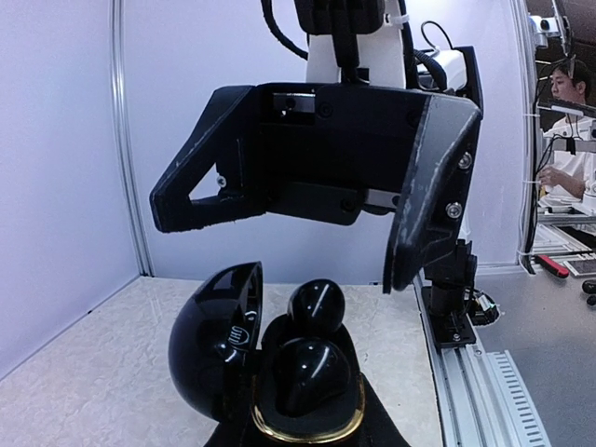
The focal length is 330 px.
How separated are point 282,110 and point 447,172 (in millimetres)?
89

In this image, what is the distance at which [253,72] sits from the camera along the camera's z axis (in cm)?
70.6

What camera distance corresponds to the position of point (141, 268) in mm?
898

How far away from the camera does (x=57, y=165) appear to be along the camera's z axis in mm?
593

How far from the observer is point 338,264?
792 millimetres

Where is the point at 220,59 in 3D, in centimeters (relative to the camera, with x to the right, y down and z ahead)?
(-19.0, -39.8, 71.0)

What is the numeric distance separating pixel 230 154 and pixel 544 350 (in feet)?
1.750

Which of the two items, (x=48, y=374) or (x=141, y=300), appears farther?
(x=141, y=300)

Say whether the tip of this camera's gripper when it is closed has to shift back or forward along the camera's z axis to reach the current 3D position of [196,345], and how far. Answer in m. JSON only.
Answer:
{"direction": "back", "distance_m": 0.025}

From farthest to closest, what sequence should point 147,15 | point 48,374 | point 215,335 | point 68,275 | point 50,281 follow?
point 147,15, point 68,275, point 50,281, point 48,374, point 215,335

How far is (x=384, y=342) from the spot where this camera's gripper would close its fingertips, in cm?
45.0

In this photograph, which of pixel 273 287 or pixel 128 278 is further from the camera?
pixel 128 278

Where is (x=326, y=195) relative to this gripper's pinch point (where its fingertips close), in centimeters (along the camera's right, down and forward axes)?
(1.2, -6.4, 6.0)

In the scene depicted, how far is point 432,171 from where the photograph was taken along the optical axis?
89mm

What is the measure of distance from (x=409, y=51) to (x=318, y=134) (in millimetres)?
68

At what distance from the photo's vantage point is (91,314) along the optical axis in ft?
2.068

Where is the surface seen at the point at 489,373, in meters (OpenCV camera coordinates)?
(0.268, 0.210, 0.376)

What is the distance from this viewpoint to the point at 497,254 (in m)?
0.705

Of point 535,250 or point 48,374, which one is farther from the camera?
point 535,250

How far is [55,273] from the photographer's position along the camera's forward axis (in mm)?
587

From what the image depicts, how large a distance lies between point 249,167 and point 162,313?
1.953ft

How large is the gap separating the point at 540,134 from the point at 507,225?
23.3 centimetres

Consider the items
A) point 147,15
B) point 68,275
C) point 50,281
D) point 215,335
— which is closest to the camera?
point 215,335

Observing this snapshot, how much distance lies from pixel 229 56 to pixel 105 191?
0.468 m

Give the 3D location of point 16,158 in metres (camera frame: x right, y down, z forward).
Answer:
(-0.568, -0.132, 0.480)

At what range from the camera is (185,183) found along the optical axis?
11.0cm

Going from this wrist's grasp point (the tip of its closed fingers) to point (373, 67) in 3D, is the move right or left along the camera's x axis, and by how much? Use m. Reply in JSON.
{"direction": "right", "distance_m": 0.035}
